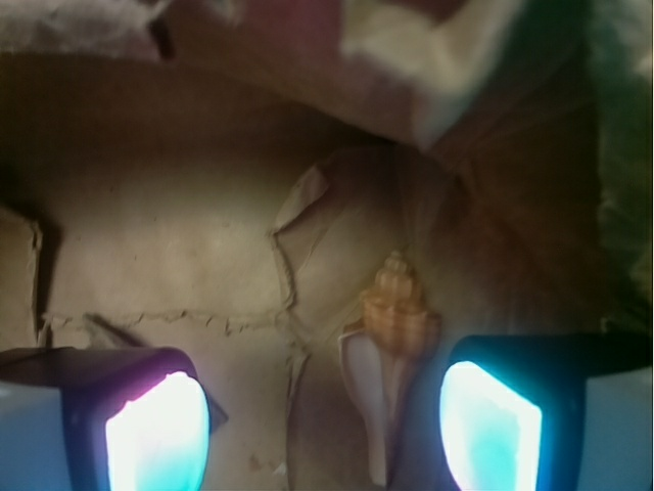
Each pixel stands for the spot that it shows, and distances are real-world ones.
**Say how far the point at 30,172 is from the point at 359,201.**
5.6 inches

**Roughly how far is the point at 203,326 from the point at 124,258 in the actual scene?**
1.7 inches

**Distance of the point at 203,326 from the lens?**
5.5 inches

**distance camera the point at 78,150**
5.4 inches

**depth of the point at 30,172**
5.4 inches

